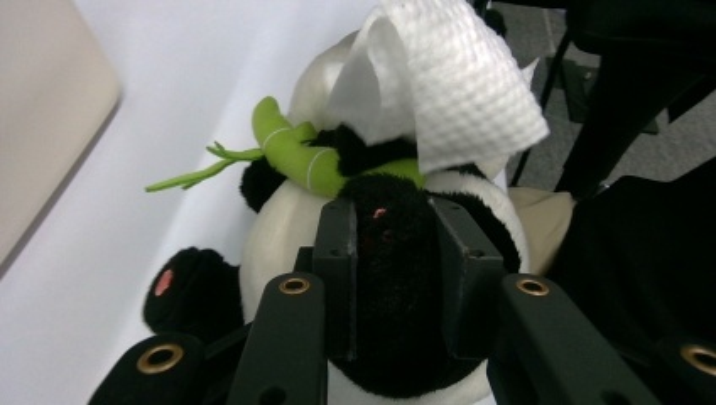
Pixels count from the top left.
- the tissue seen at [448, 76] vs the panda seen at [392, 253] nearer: The panda
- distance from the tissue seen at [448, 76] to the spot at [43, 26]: 25.5 centimeters
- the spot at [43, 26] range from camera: 22.3 centimeters
